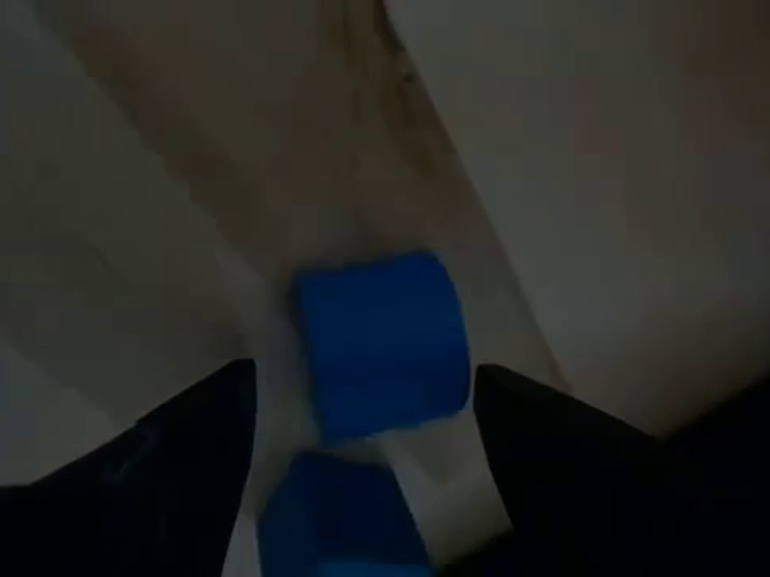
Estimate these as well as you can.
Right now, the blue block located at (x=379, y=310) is 1.7cm from the gripper tips.
